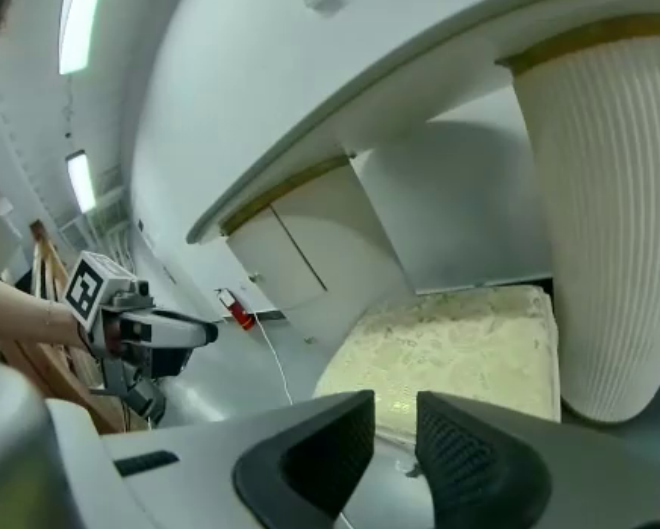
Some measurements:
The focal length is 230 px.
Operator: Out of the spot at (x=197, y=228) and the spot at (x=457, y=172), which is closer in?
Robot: the spot at (x=197, y=228)
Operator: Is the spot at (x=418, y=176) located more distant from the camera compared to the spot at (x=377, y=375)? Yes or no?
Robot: yes
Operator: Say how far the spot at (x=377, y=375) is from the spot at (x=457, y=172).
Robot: approx. 65.3 centimeters
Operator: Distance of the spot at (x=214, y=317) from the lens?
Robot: approx. 303.7 centimeters
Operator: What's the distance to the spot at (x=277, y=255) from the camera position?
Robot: approx. 51.4 centimeters
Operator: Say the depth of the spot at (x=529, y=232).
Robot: approx. 56.6 centimeters
